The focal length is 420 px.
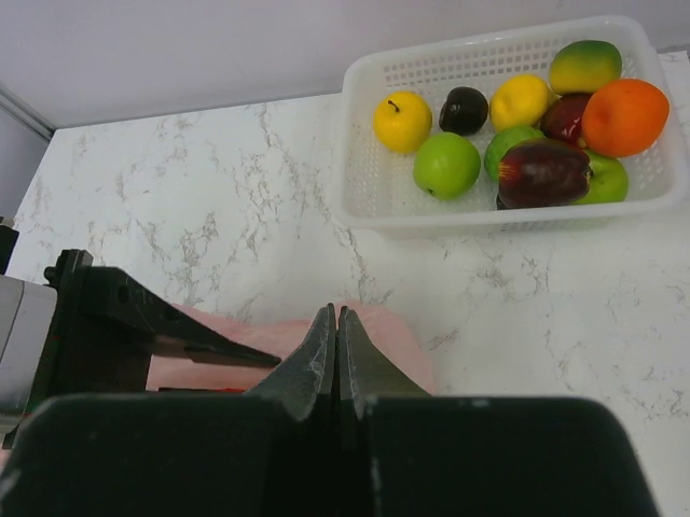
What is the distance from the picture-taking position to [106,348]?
184 mm

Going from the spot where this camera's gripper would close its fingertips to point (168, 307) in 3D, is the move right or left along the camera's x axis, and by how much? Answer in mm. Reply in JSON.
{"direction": "left", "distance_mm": 83}

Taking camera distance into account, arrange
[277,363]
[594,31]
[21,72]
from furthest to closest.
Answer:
[21,72]
[594,31]
[277,363]

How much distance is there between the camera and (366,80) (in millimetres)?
566

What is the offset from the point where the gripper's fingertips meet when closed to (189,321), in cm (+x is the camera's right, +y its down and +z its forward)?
(-7.6, 1.1, 6.5)

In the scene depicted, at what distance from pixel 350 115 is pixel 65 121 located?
687mm

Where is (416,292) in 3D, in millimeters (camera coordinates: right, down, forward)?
(90, 40, 517)

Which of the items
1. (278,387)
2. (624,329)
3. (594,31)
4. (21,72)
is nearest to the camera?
(278,387)

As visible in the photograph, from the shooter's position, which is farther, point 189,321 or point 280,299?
point 280,299

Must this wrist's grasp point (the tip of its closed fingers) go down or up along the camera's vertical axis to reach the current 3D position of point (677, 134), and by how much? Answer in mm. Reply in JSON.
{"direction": "up", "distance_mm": 141}

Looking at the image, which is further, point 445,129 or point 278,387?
point 445,129

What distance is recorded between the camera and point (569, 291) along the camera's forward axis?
47.0 centimetres

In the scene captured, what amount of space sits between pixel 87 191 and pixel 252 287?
1.364 feet

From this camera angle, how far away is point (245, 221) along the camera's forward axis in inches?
24.95

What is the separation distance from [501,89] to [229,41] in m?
0.416

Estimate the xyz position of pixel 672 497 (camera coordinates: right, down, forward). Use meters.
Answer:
(0.295, 0.213, 0.375)

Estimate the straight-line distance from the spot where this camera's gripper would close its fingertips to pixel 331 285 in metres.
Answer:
0.402

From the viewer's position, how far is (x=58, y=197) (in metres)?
0.772

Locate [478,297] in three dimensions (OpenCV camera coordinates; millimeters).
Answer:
(159, 45, 494)

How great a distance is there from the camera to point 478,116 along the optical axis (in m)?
0.539

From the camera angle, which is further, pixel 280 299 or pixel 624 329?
pixel 280 299

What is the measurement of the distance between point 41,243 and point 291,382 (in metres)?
0.833

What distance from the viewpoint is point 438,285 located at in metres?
0.513

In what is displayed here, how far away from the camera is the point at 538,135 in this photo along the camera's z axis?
47.8cm

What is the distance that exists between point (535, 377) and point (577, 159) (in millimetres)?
225

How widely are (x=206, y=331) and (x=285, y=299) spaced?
1.115 ft

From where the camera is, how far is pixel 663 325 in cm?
43.2
